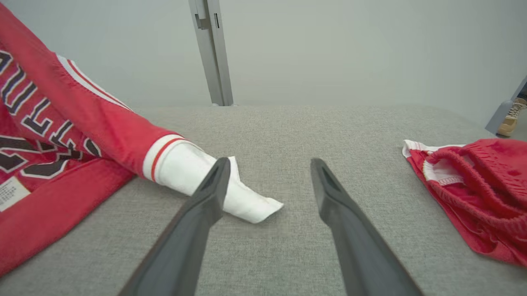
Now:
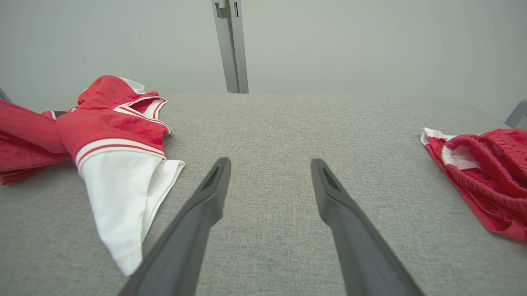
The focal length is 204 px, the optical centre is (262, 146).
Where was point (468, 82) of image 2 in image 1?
[450, 86]
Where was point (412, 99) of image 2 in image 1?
[393, 108]
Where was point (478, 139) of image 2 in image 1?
[460, 152]
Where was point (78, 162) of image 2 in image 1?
moved
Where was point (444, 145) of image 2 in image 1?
[426, 160]
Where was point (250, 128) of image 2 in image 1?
[228, 145]
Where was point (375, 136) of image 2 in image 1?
[356, 150]
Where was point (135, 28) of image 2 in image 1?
[113, 41]
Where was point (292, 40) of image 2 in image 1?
[274, 50]
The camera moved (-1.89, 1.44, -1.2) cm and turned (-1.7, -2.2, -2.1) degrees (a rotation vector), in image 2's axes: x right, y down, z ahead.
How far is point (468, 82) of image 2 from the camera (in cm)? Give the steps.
Match in image 1: (450, 86)
Lens distortion: too large to triangulate
Depth ≈ 60.4 cm
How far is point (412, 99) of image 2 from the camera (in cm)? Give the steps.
Match in image 1: (393, 108)
Lens distortion: small
Corrected for the turn = (393, 108) rotated by (1.7, 2.2, 2.1) degrees = (407, 106)
Disparity in y = 106 - 99 = 7 px, too small to triangulate
Depth ≈ 36.0 cm
